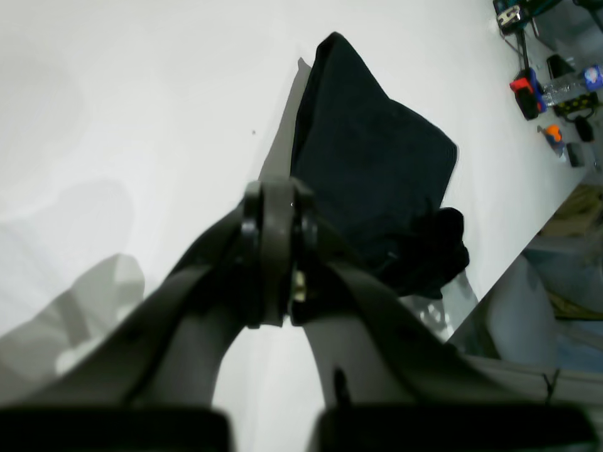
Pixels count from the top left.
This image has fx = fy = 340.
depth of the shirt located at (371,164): 36.0 cm.
